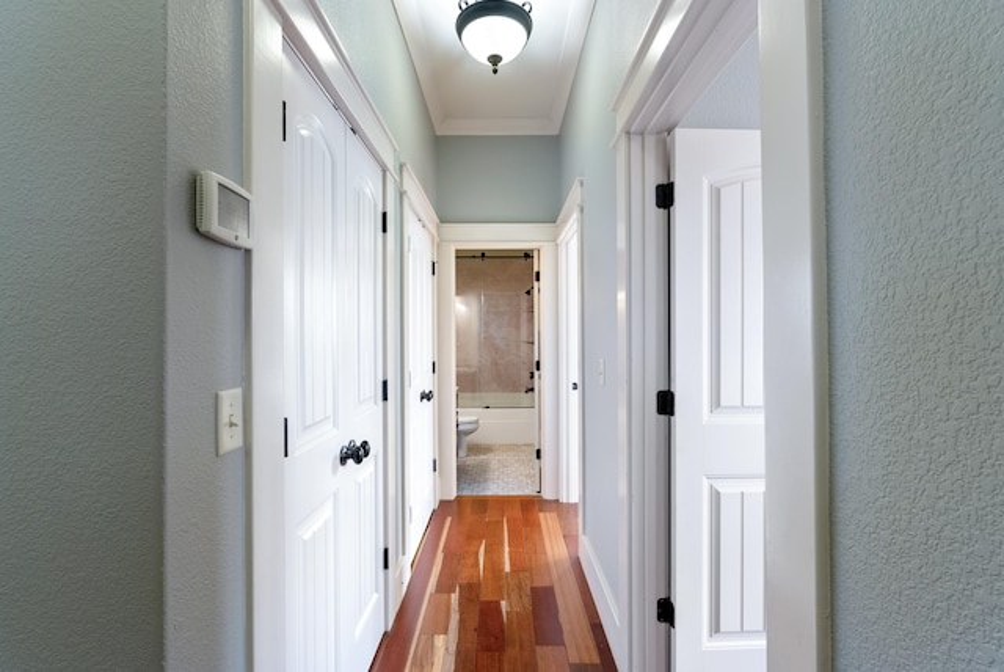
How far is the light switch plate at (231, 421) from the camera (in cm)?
80.5
